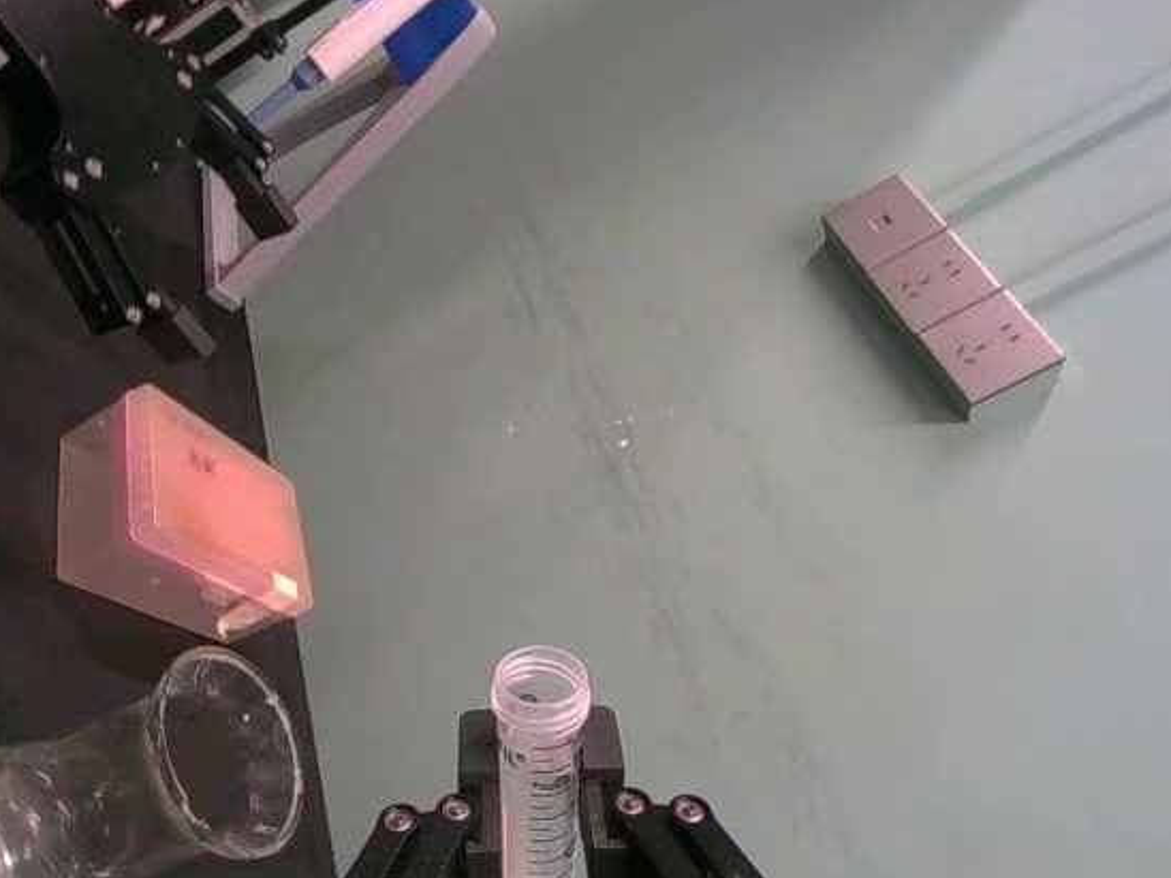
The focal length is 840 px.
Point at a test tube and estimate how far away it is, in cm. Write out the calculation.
Location: (541, 699)
Endpoints: (501, 776), (578, 776)
Size in pixels = 578 − 501 = 77 px
Real size ≈ 1.3 cm
Depth = focal length × real size ÷ size in pixels = 840 × 1.3 ÷ 77 = 14.2 cm
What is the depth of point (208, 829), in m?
0.158
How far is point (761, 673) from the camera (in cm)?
71.5
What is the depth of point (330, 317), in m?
1.113
